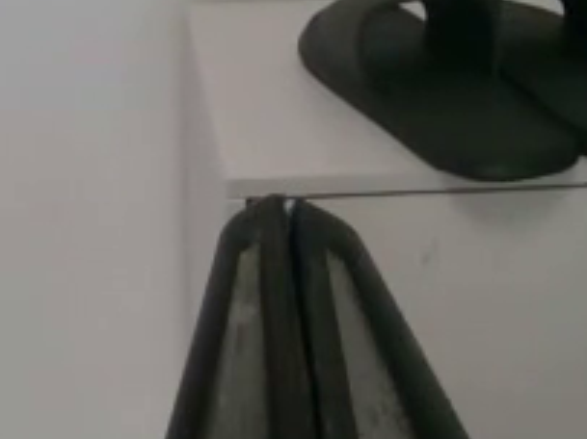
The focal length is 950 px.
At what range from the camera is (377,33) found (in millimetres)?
463

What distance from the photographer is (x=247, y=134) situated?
388 millimetres

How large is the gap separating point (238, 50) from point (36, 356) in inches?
11.61

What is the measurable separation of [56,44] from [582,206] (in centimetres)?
32.8

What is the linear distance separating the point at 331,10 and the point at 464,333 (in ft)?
0.565

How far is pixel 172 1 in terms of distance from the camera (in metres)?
0.567

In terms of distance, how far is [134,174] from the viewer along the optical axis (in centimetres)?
60.9

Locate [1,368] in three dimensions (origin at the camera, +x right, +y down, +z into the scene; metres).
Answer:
(-0.211, 0.107, 0.655)

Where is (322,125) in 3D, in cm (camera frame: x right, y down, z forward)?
(1.0, -3.9, 40.2)

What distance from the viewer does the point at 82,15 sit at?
56.1 cm

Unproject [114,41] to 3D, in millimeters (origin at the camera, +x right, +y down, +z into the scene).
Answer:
(-111, -107, 570)

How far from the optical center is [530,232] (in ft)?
1.278

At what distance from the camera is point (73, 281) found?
635 millimetres

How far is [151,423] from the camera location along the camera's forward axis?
0.699 m

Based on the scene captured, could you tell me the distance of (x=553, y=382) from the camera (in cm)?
43.4
